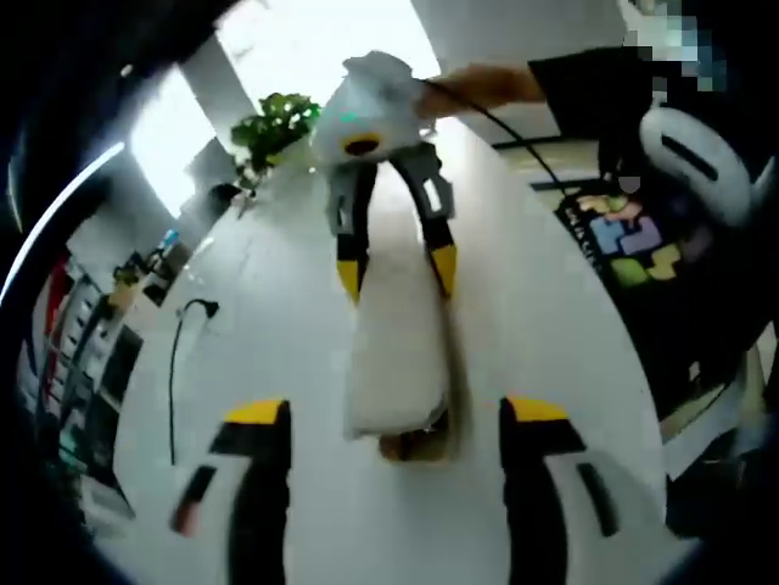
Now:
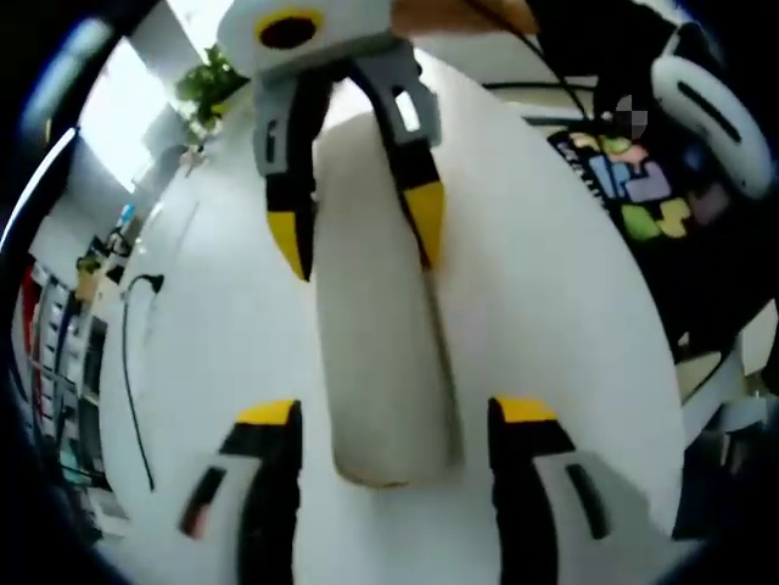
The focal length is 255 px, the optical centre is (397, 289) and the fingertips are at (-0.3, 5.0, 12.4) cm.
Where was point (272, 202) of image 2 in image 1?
[340, 254]
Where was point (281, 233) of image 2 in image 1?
[348, 278]
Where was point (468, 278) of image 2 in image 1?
[477, 309]
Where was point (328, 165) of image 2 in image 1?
[376, 226]
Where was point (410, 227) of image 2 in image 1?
[434, 274]
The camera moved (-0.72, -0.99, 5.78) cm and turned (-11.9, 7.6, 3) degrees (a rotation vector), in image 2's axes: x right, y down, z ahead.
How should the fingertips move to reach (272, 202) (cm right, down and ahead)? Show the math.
Match in image 1: (340, 254)
Lens distortion: too large to triangulate
Depth by eye: about 13.2 cm
Right of the camera: about -7.4 cm
Down from the camera: about -5.1 cm
Offset = (right, down, depth) - fingertips = (-7.4, -5.1, 13.2) - (-0.3, 5.0, 12.4) = (-7.1, -10.1, 0.8) cm
Between the fingers? no
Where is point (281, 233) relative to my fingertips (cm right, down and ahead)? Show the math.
Match in image 1: (348, 278)
Lens distortion: too large to triangulate
Depth by eye: about 13.7 cm
Right of the camera: about -6.8 cm
Down from the camera: about -3.3 cm
Offset = (right, down, depth) - fingertips = (-6.8, -3.3, 13.7) - (-0.3, 5.0, 12.4) = (-6.5, -8.3, 1.3) cm
Between the fingers? no
